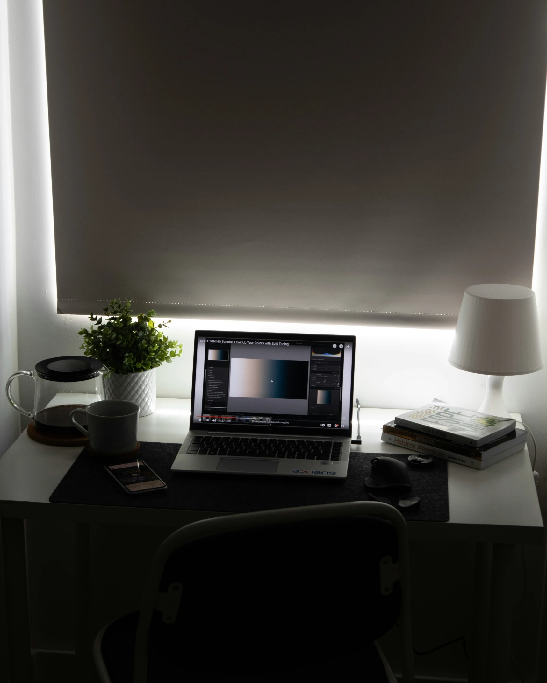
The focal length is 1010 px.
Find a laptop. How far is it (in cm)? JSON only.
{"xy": [269, 405], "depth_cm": 206.8}
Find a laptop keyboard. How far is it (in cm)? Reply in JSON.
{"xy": [265, 447], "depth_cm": 198.3}
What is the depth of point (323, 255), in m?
2.186
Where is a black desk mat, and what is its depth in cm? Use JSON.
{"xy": [243, 488], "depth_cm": 184.2}
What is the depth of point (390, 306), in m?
2.211
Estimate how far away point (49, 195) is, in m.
2.217
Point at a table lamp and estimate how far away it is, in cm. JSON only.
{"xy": [496, 339], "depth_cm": 201.4}
